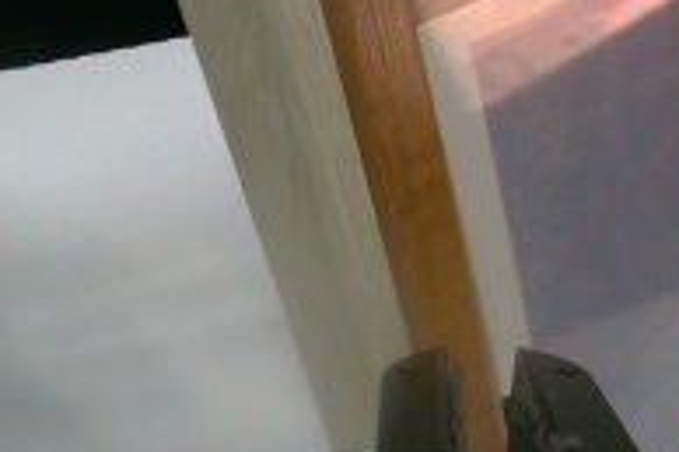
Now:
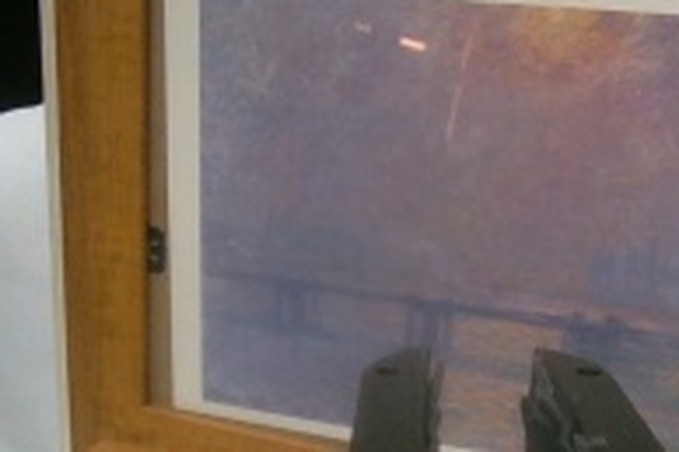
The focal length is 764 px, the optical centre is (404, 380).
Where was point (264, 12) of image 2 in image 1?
out of view
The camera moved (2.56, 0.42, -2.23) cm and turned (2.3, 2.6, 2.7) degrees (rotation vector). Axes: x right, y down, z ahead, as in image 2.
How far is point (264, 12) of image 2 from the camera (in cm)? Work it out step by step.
In image 1: out of view, so can't triangulate
Estimated depth ≈ 20.1 cm
